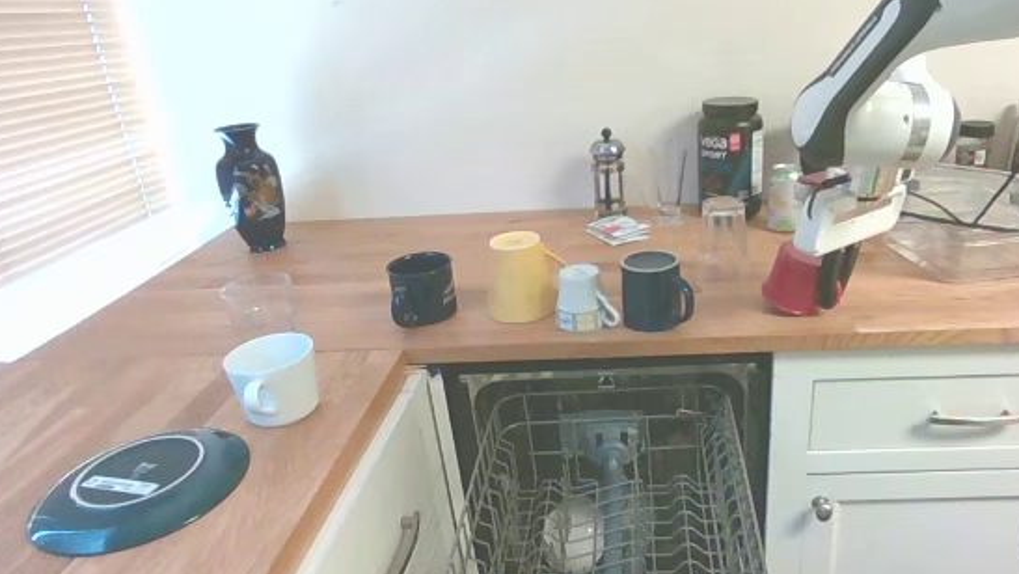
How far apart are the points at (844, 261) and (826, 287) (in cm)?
4.5
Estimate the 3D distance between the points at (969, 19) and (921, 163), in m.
0.21
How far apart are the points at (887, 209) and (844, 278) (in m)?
0.11
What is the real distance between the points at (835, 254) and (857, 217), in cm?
5.6
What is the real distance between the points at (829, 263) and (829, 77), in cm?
29.9
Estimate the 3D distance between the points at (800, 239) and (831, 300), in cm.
13.8
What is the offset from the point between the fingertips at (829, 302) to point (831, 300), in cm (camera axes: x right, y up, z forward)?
-0.4, 0.3, -1.9
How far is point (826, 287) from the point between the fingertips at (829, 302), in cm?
3.1
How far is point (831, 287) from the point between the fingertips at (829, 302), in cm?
3.6
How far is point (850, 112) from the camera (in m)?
0.77
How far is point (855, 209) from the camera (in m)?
0.95
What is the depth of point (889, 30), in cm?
67.9
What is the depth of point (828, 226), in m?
0.92
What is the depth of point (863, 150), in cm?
80.1
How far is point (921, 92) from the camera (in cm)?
80.1
